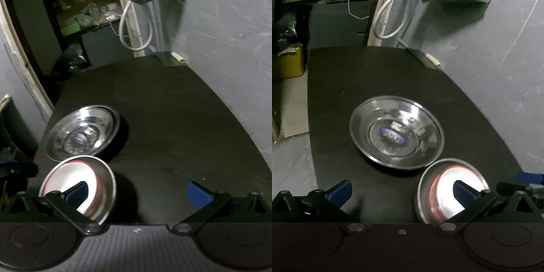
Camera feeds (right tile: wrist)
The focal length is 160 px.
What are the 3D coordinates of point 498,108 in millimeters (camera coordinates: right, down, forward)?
(281, -89, 423)

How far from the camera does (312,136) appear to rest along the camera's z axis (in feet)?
0.775

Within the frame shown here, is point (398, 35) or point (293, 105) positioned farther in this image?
point (293, 105)

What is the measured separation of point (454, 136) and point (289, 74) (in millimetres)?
1779

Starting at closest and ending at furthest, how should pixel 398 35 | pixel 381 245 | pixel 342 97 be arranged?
pixel 381 245, pixel 342 97, pixel 398 35

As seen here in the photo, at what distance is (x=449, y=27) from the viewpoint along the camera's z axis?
493 mm

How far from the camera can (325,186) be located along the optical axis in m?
0.195

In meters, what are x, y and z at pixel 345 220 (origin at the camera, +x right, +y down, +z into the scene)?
(-0.030, 0.040, 0.063)

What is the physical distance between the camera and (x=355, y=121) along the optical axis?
0.243m

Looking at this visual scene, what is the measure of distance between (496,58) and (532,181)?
0.372m

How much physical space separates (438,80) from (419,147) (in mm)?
327

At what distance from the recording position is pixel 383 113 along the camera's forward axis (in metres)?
0.297

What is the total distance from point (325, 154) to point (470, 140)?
319mm

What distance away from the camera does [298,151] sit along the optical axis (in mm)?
920

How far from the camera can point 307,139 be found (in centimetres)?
100.7

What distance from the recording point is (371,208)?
199mm

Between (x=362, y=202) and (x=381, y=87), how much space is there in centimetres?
27.9

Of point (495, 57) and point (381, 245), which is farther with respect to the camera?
point (495, 57)

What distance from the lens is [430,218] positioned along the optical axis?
15.9 cm

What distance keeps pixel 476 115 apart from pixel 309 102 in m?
0.451

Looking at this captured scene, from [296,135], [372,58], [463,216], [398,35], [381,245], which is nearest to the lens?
[381,245]

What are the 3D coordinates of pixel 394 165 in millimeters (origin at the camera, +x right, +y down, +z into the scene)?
(-20, 41, 221)

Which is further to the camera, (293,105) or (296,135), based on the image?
(293,105)
